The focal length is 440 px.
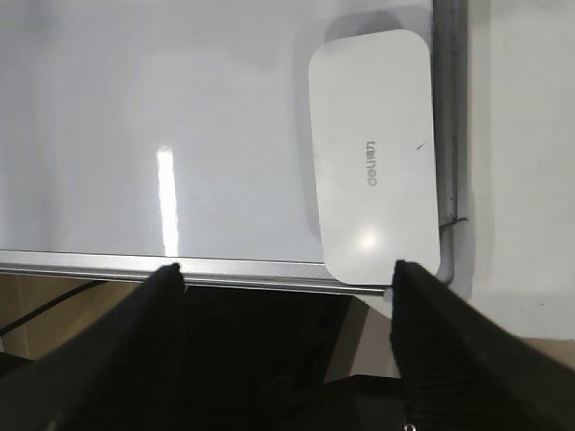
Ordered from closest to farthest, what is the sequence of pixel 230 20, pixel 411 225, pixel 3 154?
pixel 411 225
pixel 230 20
pixel 3 154

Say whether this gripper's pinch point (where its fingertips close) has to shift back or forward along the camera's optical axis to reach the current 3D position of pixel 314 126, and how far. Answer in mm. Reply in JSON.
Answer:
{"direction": "forward", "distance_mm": 121}

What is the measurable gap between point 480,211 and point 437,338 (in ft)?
0.636

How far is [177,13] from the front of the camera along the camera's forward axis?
0.292m

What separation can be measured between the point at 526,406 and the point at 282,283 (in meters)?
0.228

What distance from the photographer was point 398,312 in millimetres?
112

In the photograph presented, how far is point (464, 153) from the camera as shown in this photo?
9.98 inches

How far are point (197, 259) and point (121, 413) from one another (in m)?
0.232

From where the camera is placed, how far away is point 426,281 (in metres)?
0.103

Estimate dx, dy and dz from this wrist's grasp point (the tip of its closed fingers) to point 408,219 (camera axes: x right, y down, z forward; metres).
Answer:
(0.064, -0.015, 0.111)

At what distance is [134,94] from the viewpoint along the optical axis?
1.016ft

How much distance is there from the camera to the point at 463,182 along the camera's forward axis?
10.02 inches

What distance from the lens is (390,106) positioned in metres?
0.228

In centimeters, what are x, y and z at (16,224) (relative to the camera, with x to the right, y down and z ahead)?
(-22.0, 2.0, 35.9)

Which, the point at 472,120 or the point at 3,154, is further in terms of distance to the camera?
the point at 3,154

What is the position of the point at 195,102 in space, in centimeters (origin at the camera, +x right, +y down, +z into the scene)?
(-6.3, -6.5, 29.7)

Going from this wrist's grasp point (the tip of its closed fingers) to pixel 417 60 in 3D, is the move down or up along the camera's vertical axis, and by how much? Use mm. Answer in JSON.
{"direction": "up", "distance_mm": 95}

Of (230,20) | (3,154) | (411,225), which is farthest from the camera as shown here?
(3,154)

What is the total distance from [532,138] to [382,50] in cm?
9.8

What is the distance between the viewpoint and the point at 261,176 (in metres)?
0.290

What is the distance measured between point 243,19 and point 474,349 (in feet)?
0.829

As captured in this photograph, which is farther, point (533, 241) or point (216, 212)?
point (216, 212)

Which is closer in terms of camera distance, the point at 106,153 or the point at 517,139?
the point at 517,139

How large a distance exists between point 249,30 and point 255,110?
0.050m

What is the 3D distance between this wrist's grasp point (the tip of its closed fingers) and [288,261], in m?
0.170

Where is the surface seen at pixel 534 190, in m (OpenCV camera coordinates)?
(0.138, -0.005, 0.251)

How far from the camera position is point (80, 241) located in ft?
1.118
